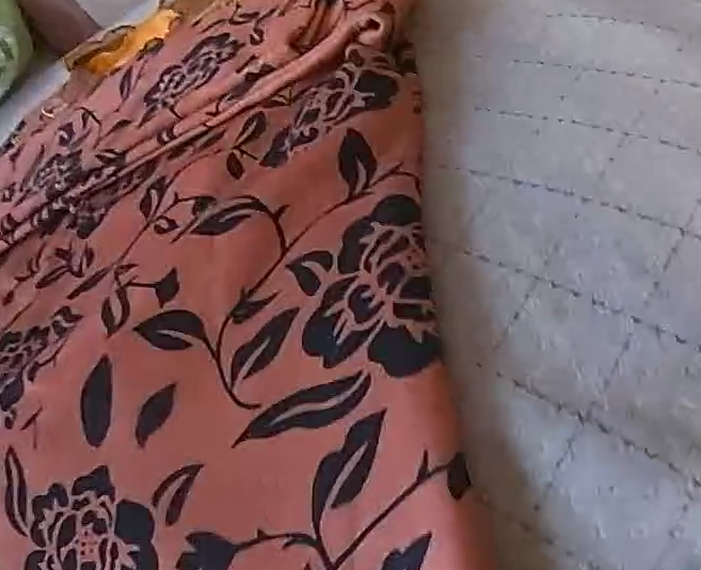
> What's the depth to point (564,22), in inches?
Roughly 9.9 in
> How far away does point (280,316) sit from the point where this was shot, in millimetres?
Roughly 209 mm
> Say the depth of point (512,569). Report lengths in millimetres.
Roughly 143 mm
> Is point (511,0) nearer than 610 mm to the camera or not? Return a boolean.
True
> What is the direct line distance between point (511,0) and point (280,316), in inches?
Roughly 7.2 in
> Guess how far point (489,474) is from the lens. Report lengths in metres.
Roughly 0.159 m
